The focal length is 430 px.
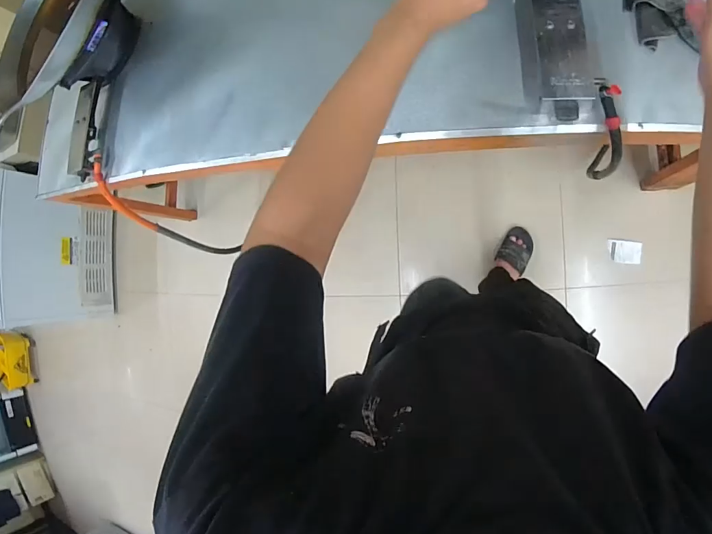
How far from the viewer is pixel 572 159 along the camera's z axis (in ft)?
4.157

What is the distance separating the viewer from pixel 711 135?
0.997 feet

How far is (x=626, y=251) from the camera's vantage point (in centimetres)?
124.8

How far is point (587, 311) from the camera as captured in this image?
1.364 meters

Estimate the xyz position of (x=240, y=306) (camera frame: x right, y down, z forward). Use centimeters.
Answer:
(-8.5, 2.9, 30.3)

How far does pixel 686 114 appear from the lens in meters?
0.523

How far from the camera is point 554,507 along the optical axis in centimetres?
20.8

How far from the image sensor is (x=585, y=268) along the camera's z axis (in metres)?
1.305

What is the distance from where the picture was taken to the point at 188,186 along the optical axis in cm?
187.8

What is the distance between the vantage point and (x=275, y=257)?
0.331 meters
